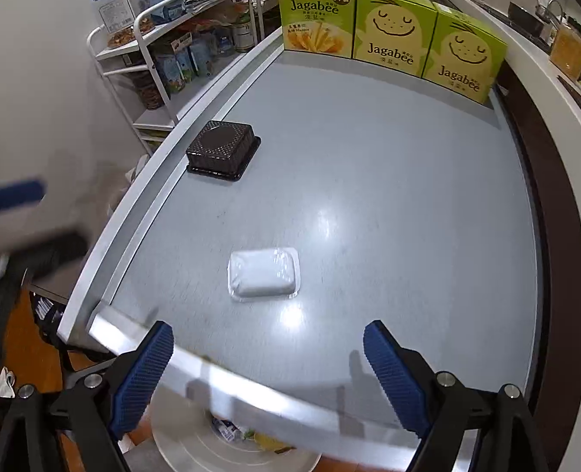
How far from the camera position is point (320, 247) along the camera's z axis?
187mm

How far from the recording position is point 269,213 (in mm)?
201

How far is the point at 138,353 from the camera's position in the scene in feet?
0.248

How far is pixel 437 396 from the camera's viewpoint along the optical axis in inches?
2.42

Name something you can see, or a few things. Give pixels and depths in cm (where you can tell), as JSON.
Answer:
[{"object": "grey table", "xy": [370, 182], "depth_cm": 21.2}, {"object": "white plastic tray", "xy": [264, 272], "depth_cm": 16.3}, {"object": "white wire shelf cart", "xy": [162, 52]}, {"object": "round white bin", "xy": [236, 467], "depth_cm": 33.3}, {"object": "upturned black plastic tray", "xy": [223, 151], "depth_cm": 20.4}]

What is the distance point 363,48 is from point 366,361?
371 mm

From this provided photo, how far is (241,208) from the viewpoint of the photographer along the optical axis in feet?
0.669

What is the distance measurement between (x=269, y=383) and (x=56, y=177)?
66.2cm

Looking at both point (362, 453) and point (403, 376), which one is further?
point (362, 453)

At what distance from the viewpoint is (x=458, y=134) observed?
0.798 feet

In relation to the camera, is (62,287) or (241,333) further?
(62,287)

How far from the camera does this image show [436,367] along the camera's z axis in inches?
5.66

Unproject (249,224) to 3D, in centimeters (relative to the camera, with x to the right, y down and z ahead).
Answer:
(-3.1, -0.8, 19.7)

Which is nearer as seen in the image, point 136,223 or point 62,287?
point 136,223

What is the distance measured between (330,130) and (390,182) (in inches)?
3.05

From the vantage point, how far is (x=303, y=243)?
18.9 centimetres

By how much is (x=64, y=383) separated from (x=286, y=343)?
0.982 meters

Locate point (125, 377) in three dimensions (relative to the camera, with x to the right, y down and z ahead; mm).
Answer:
(-51, 44, 62)
